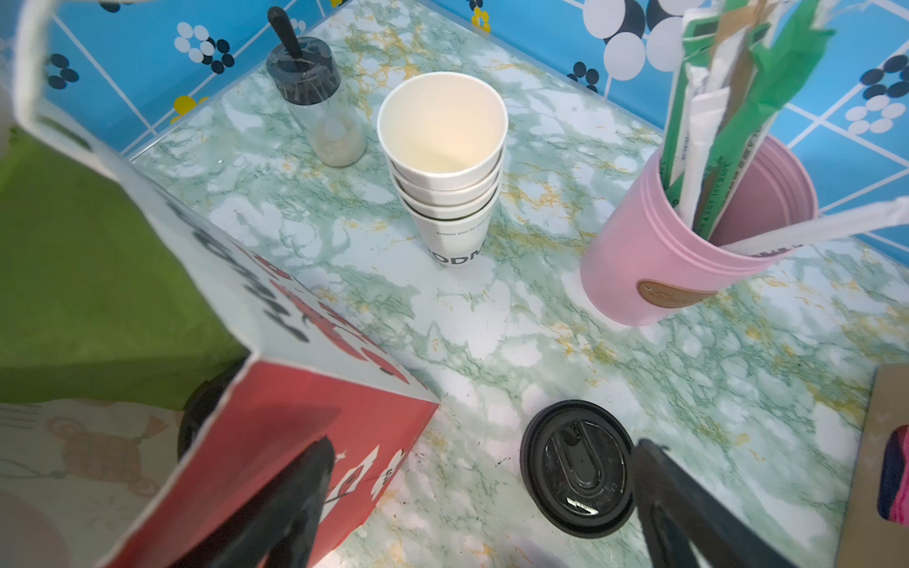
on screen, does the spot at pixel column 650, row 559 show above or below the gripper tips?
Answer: Below.
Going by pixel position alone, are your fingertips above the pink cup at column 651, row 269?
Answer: No.
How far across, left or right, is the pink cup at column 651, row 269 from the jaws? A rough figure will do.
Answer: 0.13 m to the right.
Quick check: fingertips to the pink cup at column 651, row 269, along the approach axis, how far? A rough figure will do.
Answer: ~0.16 m.
